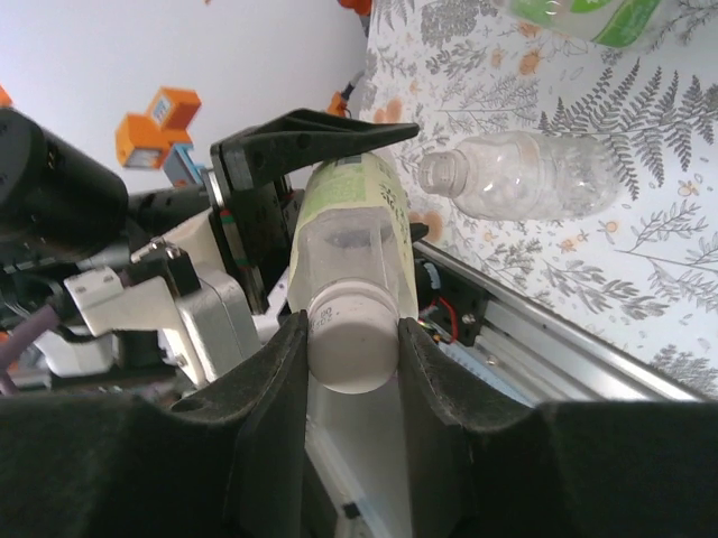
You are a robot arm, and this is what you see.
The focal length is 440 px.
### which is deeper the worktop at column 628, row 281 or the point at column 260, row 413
The worktop at column 628, row 281.

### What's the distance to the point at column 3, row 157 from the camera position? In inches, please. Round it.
7in.

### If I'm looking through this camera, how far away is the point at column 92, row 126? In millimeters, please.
597mm.

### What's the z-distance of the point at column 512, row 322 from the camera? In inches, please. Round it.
17in.

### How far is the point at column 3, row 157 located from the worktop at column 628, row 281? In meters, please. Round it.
0.39m.

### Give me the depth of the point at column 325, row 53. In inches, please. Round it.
28in.

